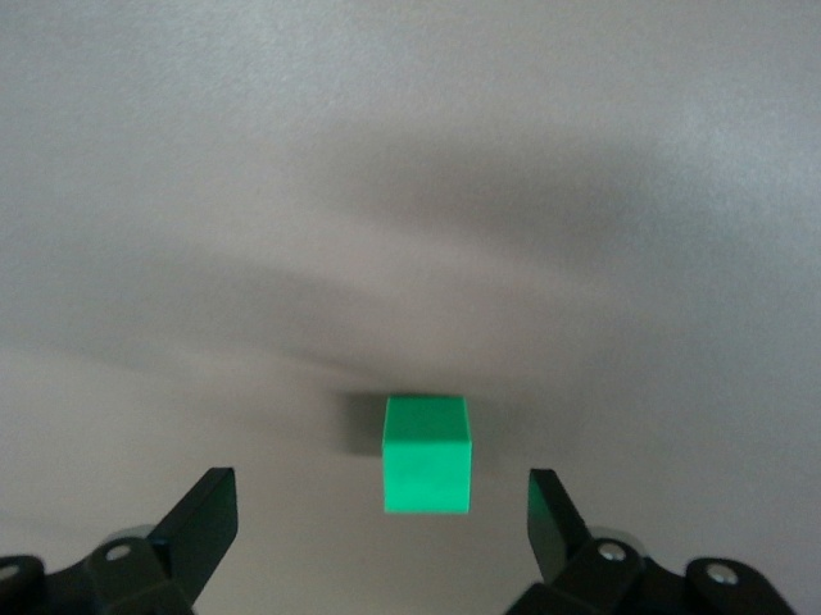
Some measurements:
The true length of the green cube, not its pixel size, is 4.7 cm.
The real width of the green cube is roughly 3.2 cm.
